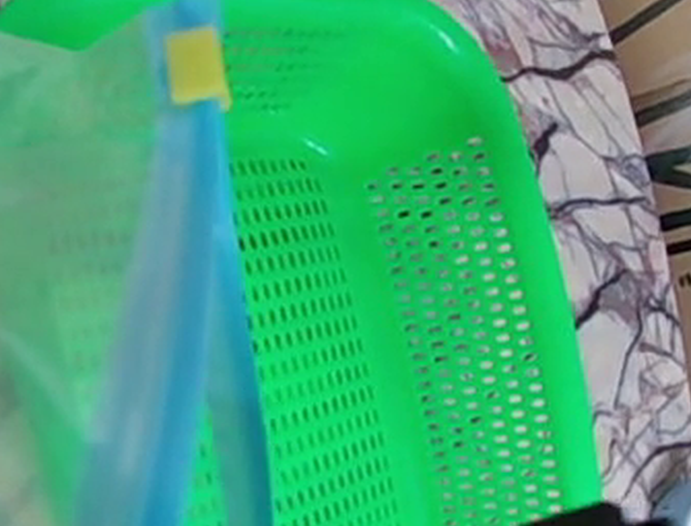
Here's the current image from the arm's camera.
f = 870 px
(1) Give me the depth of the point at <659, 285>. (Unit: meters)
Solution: 0.689 meters
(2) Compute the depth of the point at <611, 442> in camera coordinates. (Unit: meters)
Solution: 0.596 meters
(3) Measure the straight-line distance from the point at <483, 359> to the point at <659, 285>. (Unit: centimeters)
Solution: 32.9 centimeters
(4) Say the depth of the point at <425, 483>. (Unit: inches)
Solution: 17.6 inches
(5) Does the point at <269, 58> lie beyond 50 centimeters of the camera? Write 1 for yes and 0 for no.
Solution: 0
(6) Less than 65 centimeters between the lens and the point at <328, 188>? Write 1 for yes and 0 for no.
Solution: 1
